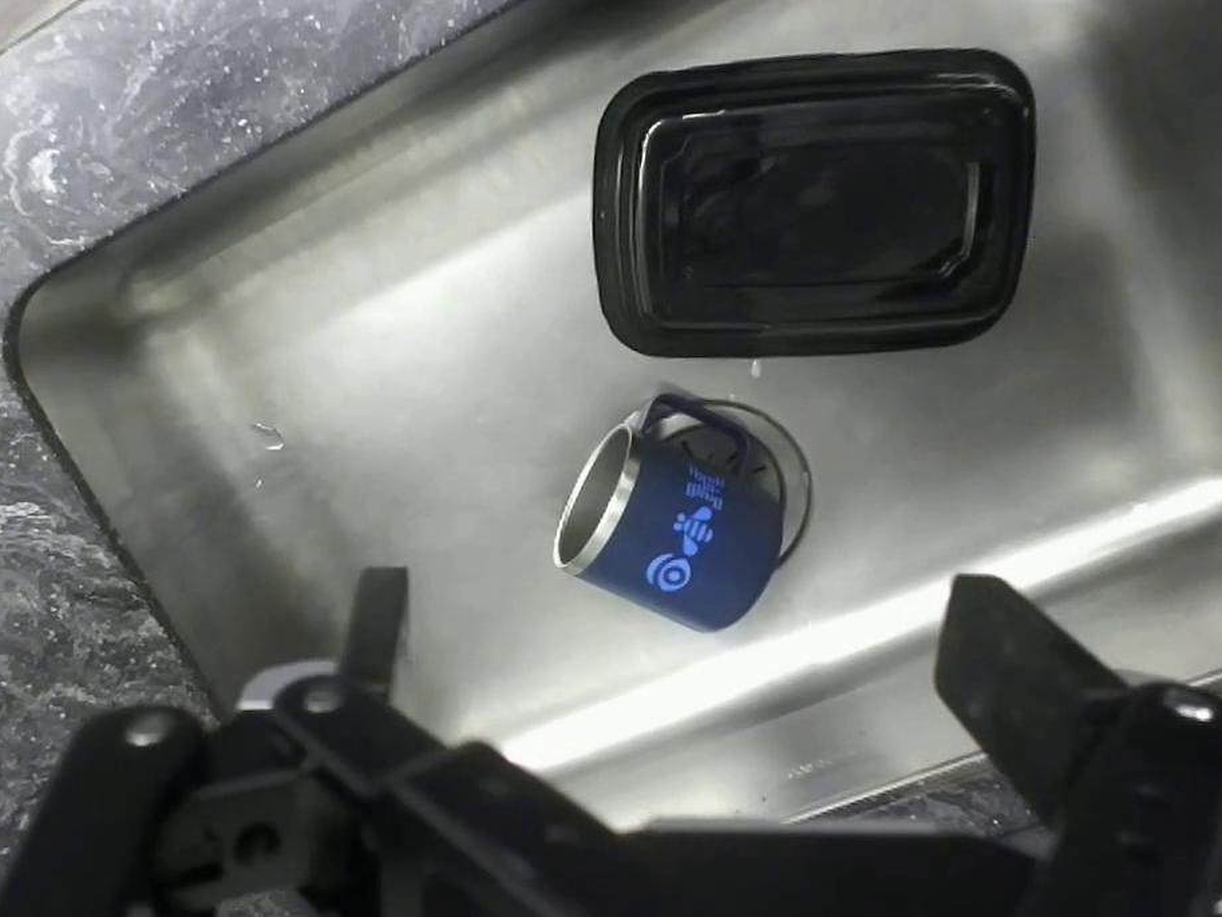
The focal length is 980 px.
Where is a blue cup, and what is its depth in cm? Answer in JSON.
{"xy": [681, 536], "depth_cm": 51.0}
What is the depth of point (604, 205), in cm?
52.8
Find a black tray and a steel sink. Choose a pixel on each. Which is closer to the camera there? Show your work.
Black tray: at (821, 216), depth ~ 48.7 cm
Steel sink: at (394, 362), depth ~ 57.3 cm
Compare the depths: 48.7 < 57.3
Closer to the camera: black tray
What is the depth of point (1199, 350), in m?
0.511
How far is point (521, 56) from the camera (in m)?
0.510
